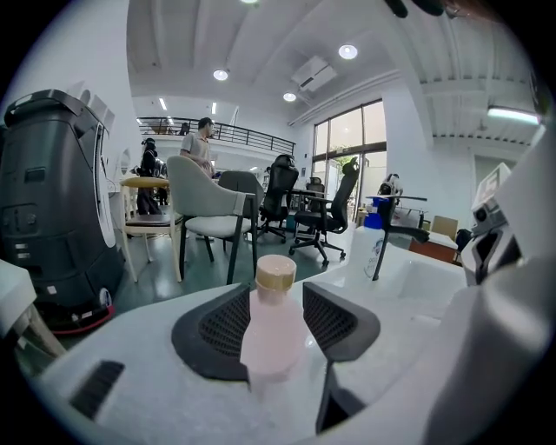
### Estimate the camera's range to the surface at (252, 195). [metres] Roughly is fine. Return JSON.
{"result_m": 0.7}

### What's the distance from my viewpoint to the surface at (373, 159) in metres? Roughly is fine. Return JSON.
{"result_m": 3.7}

### Check if the surface at (321, 187) is closer to camera than the surface at (310, 136). Return JSON.
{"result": true}

### How far does the camera sit from the surface at (251, 117) in metres? Roughly is fine. Return JSON.
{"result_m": 5.3}

### How far are the surface at (252, 195) and the surface at (384, 171) from each other in metres? Roughly is fine. Return JSON.
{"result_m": 4.7}

